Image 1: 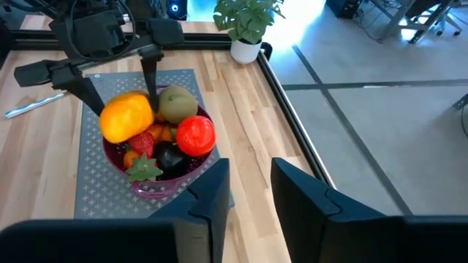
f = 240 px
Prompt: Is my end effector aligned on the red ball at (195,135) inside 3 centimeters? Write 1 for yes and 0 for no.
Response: 0

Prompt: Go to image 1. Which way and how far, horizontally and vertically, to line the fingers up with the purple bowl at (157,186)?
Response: Left by 10.3 centimeters, then down by 11.2 centimeters.

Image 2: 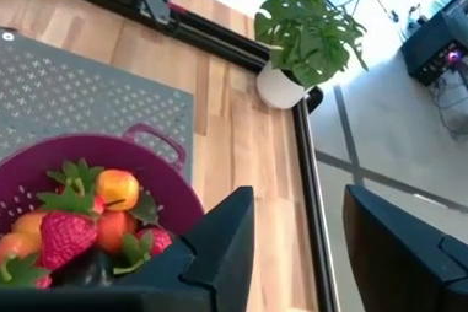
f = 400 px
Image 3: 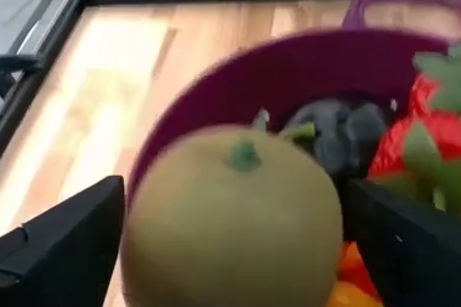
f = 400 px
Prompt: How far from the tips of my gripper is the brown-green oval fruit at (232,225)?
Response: 2.6 centimeters.

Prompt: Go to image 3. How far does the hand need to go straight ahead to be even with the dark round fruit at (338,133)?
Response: 4.5 centimeters.

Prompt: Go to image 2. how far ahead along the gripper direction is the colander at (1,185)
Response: 12.6 centimeters.

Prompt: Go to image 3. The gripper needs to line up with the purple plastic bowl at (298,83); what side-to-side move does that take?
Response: Right by 3.4 centimeters.

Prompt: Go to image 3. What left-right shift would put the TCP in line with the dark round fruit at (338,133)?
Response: Right by 4.2 centimeters.

